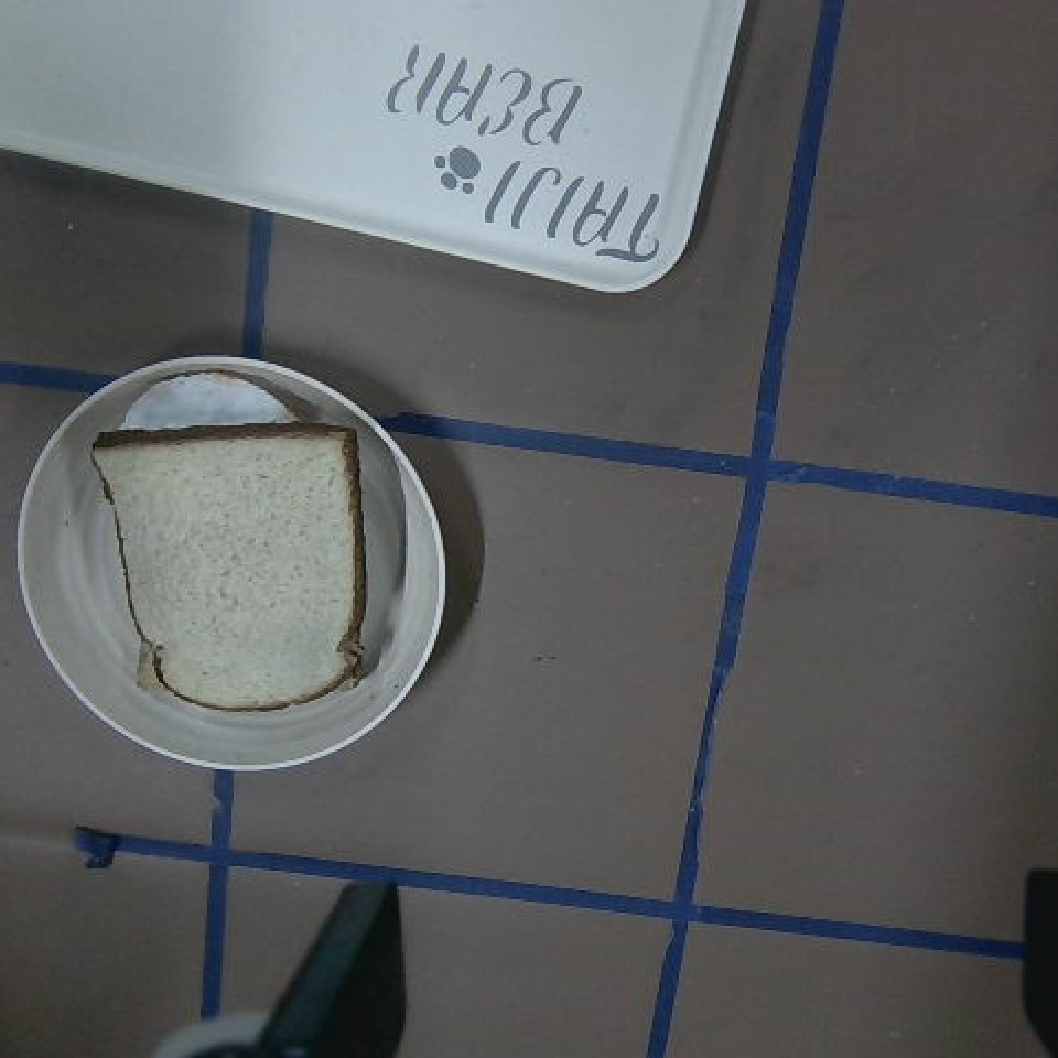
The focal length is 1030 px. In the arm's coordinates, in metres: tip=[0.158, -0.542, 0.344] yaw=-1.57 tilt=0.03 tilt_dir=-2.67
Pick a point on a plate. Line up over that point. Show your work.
Plate: pixel (69, 563)
Spot straight below the gripper: (647, 551)
Offset right in the picture ≈ -0.280 m
Offset up in the picture ≈ 0.003 m
Picture right, in the arm's axes = (cos(yaw), sin(yaw)) = (cos(-1.57), sin(-1.57)) = (0.001, -1.000)
Picture up, in the arm's axes = (-sin(yaw), cos(yaw)) = (1.000, 0.001)
Move = offset right × picture right + offset up × picture up = -0.280 × (0.001, -1.000) + 0.003 × (1.000, 0.001) = (0.003, 0.280) m
Goal = tip + move = (0.158, -0.542) + (0.003, 0.280) = (0.161, -0.262) m
Length of the move = √(0.003² + 0.280²) = 0.280 m
Lined up before the move (within 0.02 m)? 0.280 ≥ 0.02, so no
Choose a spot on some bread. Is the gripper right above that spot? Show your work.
Bread: pixel (241, 541)
Spot straight below the gripper: (647, 551)
Offset right in the picture ≈ -0.189 m
Offset up in the picture ≈ 0.014 m
Picture right, in the arm's axes = (cos(yaw), sin(yaw)) = (cos(-1.57), sin(-1.57)) = (0.001, -1.000)
Picture up, in the arm's axes = (-sin(yaw), cos(yaw)) = (1.000, 0.001)
Move = offset right × picture right + offset up × picture up = -0.189 × (0.001, -1.000) + 0.014 × (1.000, 0.001) = (0.014, 0.189) m
Goal = tip + move = (0.158, -0.542) + (0.014, 0.189) = (0.172, -0.353) m
Length of the move = √(0.014² + 0.189²) = 0.190 m
Lined up (within 0.02 m)? 0.190 ≥ 0.02, so no
